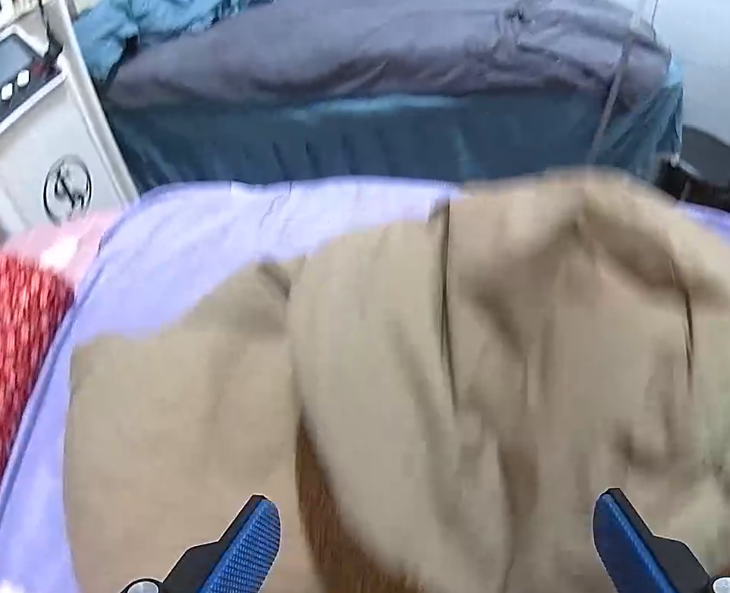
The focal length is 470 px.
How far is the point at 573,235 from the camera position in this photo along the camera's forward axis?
0.181 metres

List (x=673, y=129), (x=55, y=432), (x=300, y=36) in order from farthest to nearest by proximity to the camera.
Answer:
(x=300, y=36)
(x=673, y=129)
(x=55, y=432)

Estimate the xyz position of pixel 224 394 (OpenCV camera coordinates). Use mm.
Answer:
(-75, 49, 235)

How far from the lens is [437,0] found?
1.033 m

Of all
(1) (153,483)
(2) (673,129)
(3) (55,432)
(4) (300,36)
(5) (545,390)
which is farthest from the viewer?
(4) (300,36)

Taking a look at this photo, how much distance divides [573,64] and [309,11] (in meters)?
0.765

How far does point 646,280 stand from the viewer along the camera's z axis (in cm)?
16.2

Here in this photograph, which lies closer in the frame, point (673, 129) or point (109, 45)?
point (673, 129)

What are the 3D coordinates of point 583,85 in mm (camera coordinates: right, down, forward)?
(363, -390, 699)

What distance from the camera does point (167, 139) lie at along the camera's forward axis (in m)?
1.151

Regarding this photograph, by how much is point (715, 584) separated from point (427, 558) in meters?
0.146

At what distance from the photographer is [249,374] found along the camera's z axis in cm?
24.0

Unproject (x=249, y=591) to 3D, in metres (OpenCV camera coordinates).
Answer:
(-0.029, 0.064, 0.087)

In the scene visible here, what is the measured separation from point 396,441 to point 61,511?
0.989 feet

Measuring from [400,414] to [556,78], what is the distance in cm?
74.2

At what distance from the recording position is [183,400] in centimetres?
23.8

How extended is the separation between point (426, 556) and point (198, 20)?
4.752 feet

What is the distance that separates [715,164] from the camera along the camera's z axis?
92.5 cm

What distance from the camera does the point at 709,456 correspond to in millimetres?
132

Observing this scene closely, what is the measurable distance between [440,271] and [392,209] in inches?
11.11

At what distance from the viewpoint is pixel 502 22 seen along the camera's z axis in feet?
2.617

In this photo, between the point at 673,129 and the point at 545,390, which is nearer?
the point at 545,390
